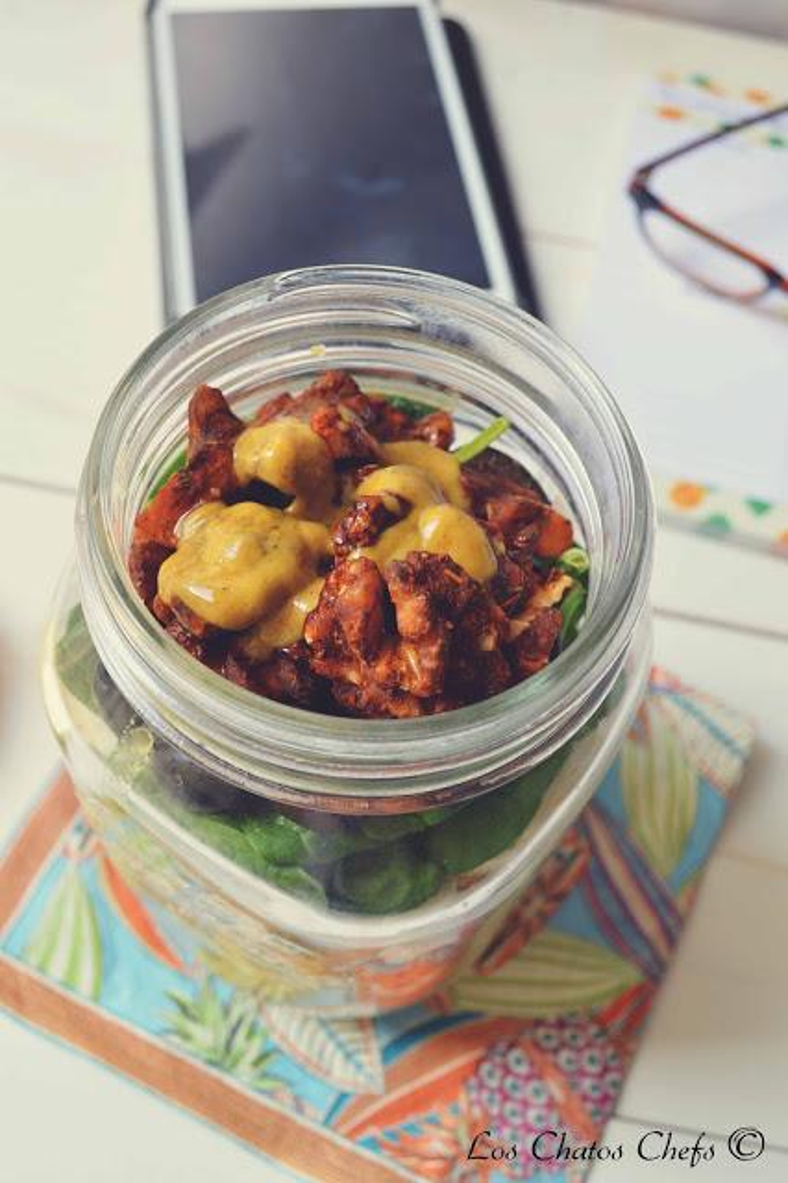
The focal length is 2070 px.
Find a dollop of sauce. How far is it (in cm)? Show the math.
Pixel: (296, 540)
Edge pixels: (160, 581), (459, 485)
Apparent span = √((459 − 160)² + (581 − 485)²) = 314 px
Actual span ≈ 4.6 cm
Depth = focal length × actual span ÷ apparent span = 2070 × 4.6 ÷ 314 = 30.3 cm
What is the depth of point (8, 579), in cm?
42.1
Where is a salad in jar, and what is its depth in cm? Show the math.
Pixel: (348, 616)
Edge pixels: (337, 372), (363, 912)
Apparent span = √((363 − 337)² + (912 − 372)²) = 541 px
Actual span ≈ 8.1 cm
Depth = focal length × actual span ÷ apparent span = 2070 × 8.1 ÷ 541 = 31.0 cm
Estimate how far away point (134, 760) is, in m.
0.326
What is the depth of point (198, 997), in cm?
37.3
